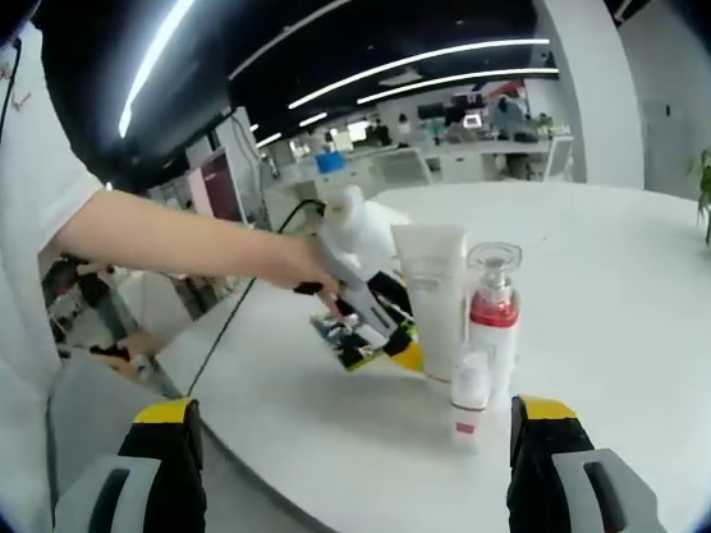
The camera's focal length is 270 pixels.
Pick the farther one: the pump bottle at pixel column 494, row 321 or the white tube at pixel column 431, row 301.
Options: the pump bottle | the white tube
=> the white tube
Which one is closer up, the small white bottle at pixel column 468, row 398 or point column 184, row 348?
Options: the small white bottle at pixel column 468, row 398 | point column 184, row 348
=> the small white bottle at pixel column 468, row 398
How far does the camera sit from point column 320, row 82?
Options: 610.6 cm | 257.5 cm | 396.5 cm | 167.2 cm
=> 396.5 cm
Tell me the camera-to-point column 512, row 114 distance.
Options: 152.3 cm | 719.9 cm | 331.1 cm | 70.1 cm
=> 331.1 cm
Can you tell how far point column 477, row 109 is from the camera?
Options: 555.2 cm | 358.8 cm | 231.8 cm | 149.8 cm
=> 358.8 cm
